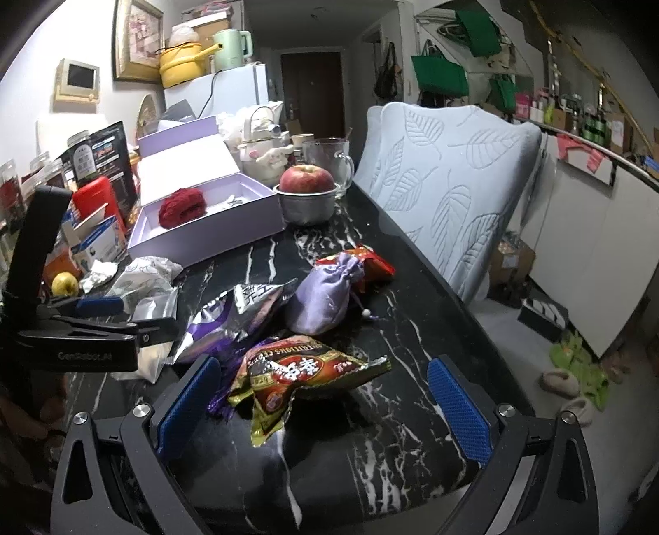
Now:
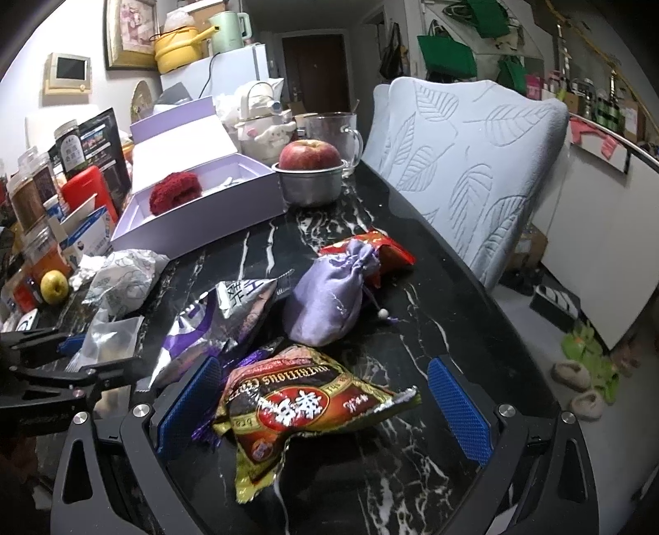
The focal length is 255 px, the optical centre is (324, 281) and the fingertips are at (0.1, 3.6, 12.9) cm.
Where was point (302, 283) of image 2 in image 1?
[301, 286]
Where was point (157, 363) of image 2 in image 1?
[182, 343]
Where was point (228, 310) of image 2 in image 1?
[242, 307]
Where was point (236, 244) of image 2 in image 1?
[241, 256]
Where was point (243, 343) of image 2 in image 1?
[252, 335]
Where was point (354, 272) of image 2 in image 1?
[342, 278]
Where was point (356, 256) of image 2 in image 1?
[344, 266]
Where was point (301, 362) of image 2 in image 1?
[302, 342]
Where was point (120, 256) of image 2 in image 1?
[144, 264]
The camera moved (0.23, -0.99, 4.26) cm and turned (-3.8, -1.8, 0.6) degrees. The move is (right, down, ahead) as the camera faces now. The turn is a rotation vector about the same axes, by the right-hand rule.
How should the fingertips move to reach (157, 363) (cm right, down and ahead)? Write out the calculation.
In image 1: (182, 343)
Lens distortion: too large to triangulate
Depth by eye ~ 11.2 cm
Right of the camera ~ -9.1 cm
Down from the camera ~ 4.5 cm
Offset = (right, down, depth) - fingertips = (-9.1, 4.5, 11.2) - (0.1, 3.6, 12.9) = (-9.2, 0.9, -1.7) cm
Is that point where the fingertips would close? no
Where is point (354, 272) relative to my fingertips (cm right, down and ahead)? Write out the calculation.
In image 1: (342, 278)
Lens distortion: small
Without the rotation = (342, 278) rotated by (3.8, 1.8, -0.6) degrees = (350, 261)
Shift in y = 261 - 272 = -11 px
Pixels from centre = 261 - 281 = -20 px
Depth = (focal length * move down - pixels from centre * move ahead) / shift = (255 * (-0.99) - (-20) * 4.26) / (-11) = (-252.45 - (-85.2)) / (-11) = -167.25 / (-11) = 15.2 cm
Right of the camera = (x - centre x) * depth / focal length = (354 - 324) * 15.2 / 255 = 1.8 cm
Down from the camera = (y - centre y) * depth / focal length = (272 - 281) * 15.2 / 255 = -0.5 cm
Offset = (right, down, depth) - fingertips = (1.8, -0.5, 15.2) - (0.1, 3.6, 12.9) = (1.7, -4.1, 2.3) cm
Is that point where the fingertips would close? no
